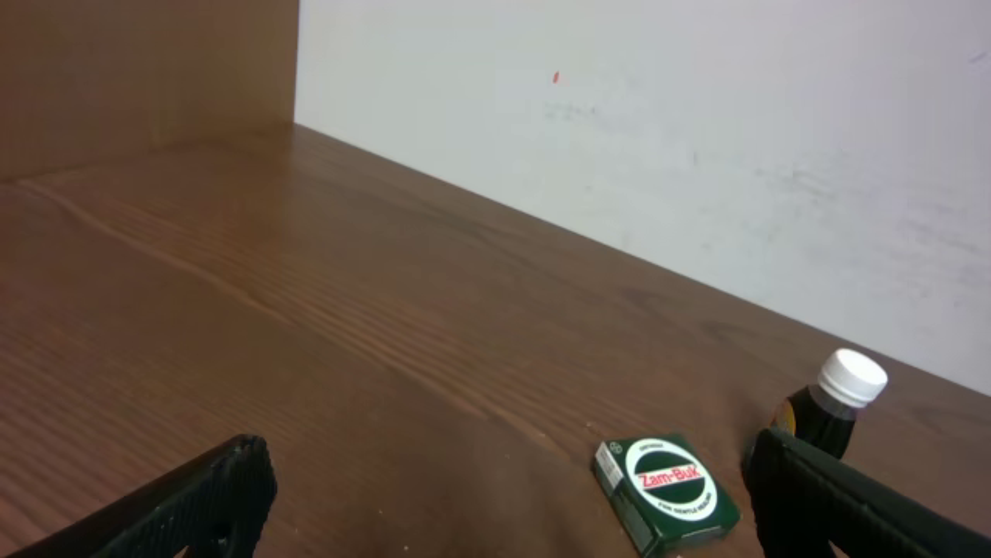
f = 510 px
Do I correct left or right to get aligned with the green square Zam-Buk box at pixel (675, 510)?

right

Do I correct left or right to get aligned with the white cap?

right

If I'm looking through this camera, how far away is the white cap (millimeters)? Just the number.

282

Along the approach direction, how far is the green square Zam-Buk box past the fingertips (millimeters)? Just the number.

123

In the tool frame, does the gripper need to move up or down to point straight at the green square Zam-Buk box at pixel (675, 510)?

down

